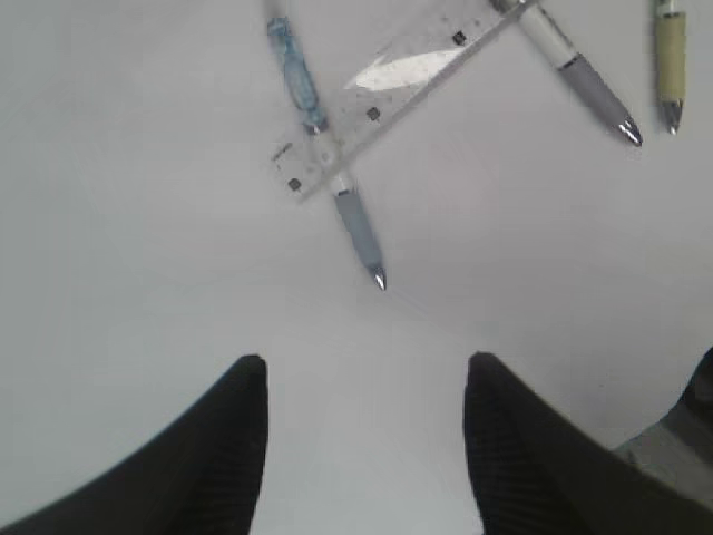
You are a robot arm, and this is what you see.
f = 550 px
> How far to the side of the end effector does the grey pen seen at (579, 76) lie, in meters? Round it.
right: 0.10m
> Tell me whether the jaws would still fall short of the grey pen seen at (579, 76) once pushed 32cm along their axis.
nope
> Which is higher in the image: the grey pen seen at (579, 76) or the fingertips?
the grey pen seen at (579, 76)
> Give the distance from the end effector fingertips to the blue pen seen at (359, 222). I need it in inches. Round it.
roughly 6in
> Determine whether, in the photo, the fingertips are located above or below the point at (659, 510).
above
